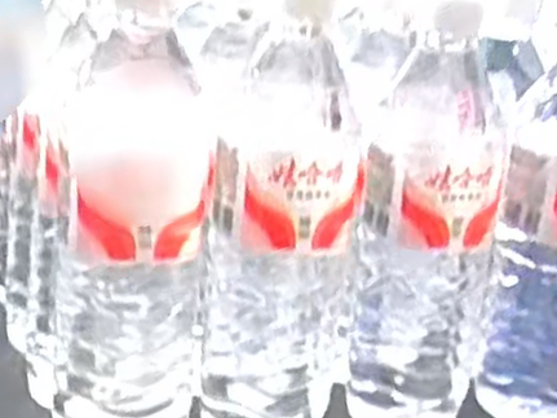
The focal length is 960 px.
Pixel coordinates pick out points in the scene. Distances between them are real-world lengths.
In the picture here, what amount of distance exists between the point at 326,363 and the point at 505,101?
169 millimetres

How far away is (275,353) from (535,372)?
163 mm

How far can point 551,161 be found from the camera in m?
0.481

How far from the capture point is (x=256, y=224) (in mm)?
430

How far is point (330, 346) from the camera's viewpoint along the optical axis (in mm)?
492

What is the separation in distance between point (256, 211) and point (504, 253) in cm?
16.0

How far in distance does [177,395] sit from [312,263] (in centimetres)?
8.8

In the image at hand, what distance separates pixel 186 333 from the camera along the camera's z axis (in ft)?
1.457

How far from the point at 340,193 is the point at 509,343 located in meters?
0.163

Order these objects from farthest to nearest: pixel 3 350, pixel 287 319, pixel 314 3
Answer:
pixel 3 350 > pixel 287 319 > pixel 314 3

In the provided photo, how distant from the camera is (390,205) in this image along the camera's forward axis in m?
0.460

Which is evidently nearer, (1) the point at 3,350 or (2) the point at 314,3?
(2) the point at 314,3

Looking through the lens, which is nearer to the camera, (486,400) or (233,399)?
(233,399)

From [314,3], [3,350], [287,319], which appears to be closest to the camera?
[314,3]

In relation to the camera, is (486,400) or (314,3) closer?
(314,3)

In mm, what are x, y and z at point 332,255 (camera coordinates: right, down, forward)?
(25, 22, 447)

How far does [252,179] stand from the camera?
0.424 m

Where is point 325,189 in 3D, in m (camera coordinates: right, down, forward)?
(0.021, -0.009, 0.428)

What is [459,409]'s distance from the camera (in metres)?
0.526

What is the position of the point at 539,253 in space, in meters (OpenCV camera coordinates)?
(0.136, 0.023, 0.498)

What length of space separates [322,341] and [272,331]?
3.8 centimetres

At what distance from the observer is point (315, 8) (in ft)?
1.357

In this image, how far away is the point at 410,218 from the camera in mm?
455
